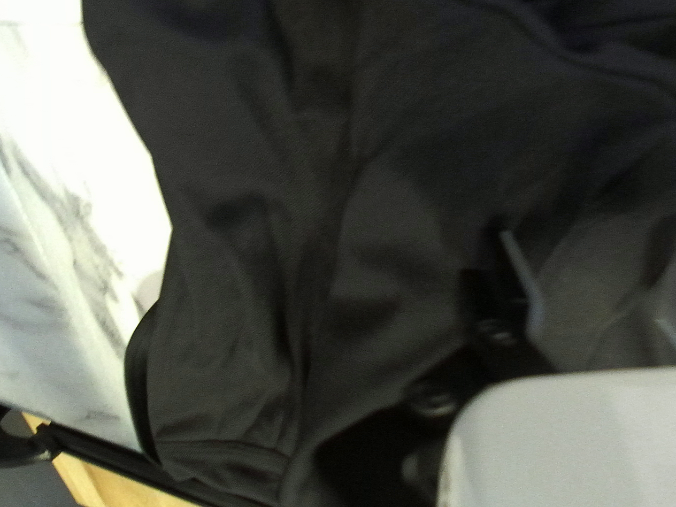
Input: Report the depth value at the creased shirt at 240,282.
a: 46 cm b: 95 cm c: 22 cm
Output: c
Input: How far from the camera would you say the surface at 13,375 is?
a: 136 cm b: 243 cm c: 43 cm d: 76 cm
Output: c
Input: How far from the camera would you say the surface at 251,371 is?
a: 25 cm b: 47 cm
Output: a
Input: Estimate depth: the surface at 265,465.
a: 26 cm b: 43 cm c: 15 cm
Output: a
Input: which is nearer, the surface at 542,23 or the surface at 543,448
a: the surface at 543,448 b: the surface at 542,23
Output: a
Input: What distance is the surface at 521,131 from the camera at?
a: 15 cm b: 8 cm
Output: a
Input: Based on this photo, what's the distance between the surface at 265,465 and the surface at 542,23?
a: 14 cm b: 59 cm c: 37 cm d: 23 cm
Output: d
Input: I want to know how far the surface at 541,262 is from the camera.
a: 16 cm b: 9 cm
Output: a
